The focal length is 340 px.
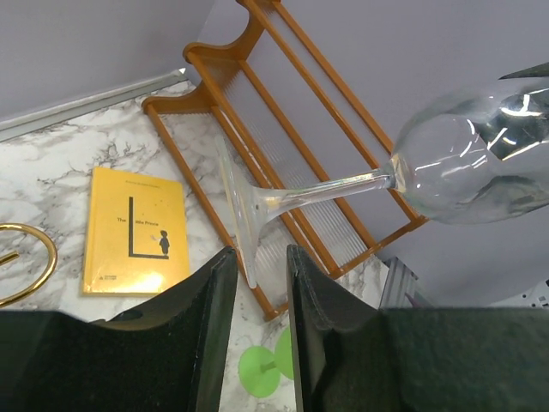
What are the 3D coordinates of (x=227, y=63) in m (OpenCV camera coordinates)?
(-0.102, -0.298, 0.682)

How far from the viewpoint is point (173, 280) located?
20.20 inches

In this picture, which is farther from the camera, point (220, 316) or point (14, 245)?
point (14, 245)

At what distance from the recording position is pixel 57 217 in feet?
1.567

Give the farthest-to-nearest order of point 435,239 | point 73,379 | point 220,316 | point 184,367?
point 435,239, point 220,316, point 184,367, point 73,379

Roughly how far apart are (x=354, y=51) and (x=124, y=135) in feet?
1.610

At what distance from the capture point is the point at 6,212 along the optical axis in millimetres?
446

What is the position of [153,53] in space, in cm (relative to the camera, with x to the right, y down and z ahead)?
(-26.2, -33.0, 70.3)

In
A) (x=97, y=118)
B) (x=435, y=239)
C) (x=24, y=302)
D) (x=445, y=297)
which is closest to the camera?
(x=24, y=302)

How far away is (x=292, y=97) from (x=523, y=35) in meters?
0.430

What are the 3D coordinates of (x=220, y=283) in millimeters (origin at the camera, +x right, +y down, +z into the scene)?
(-18, 23, 104)

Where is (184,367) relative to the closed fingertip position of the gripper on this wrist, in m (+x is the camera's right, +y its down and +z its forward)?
(-0.011, 0.012, -0.085)

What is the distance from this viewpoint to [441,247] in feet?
2.742

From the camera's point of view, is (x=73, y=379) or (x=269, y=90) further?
(x=269, y=90)

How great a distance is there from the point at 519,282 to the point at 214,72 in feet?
2.740

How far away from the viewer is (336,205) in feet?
2.088

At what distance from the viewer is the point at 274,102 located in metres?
0.692

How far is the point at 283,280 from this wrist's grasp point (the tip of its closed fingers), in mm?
508

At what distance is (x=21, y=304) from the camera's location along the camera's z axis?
0.400 metres

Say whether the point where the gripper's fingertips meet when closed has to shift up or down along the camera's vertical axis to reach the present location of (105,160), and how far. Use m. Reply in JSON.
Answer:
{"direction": "up", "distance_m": 0.104}

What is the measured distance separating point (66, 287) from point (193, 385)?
0.453 metres

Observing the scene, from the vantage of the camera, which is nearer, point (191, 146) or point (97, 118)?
point (97, 118)

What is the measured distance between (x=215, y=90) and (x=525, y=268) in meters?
0.780

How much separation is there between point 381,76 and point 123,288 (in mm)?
624

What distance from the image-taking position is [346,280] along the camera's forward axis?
75.6cm

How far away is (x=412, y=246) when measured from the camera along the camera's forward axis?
0.872 meters

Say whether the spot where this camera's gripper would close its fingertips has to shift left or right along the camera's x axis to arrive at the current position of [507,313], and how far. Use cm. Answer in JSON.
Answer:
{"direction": "right", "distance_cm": 3.0}
